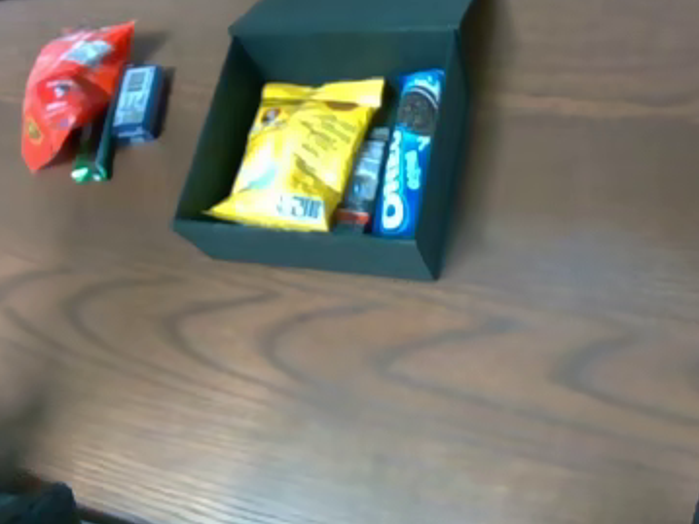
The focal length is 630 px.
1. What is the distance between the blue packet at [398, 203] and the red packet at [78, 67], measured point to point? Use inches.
about 14.5 inches
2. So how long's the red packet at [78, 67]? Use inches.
about 6.1 inches
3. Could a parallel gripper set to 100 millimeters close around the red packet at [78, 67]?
yes
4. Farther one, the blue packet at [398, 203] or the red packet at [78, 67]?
the red packet
